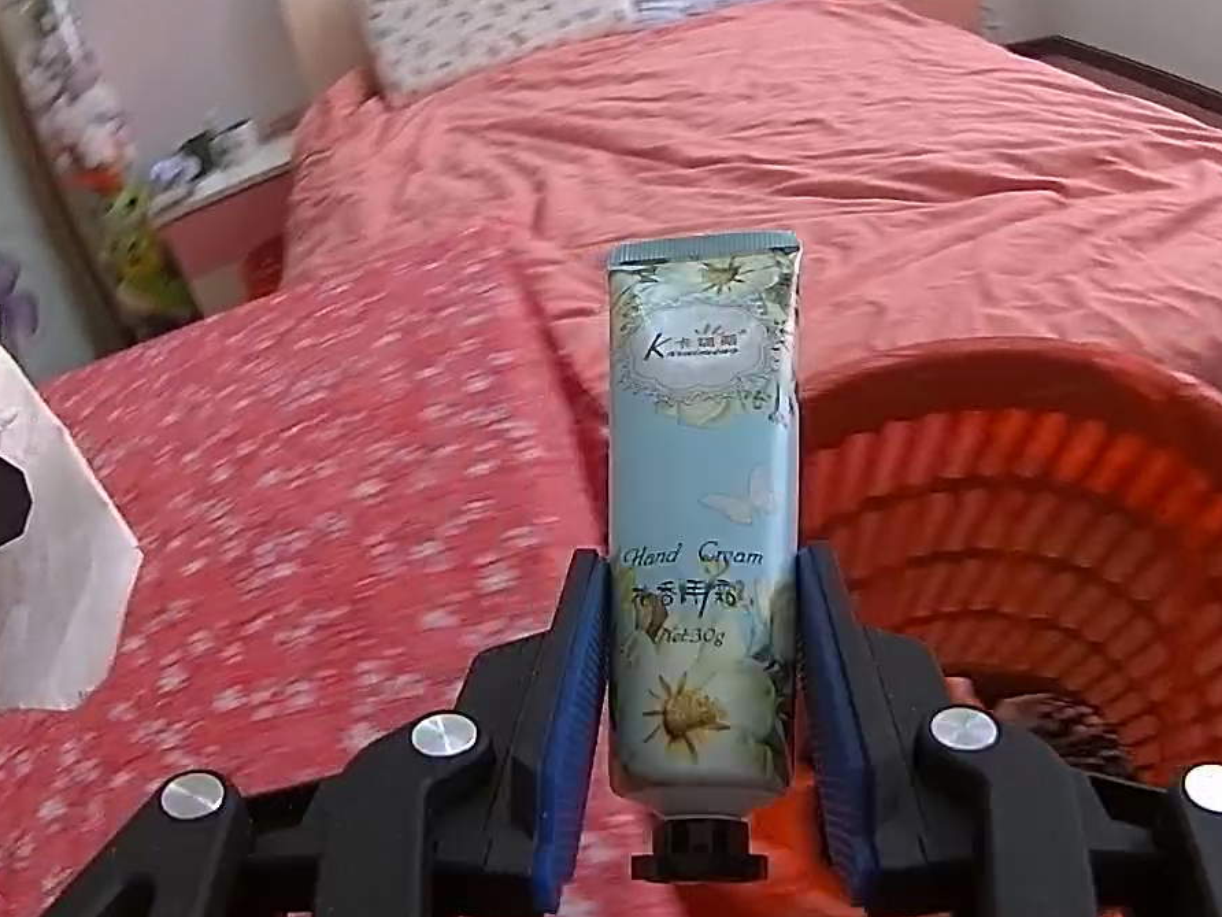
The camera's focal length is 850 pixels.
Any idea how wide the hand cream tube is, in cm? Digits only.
2.4
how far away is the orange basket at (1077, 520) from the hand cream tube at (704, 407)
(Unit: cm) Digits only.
32.7
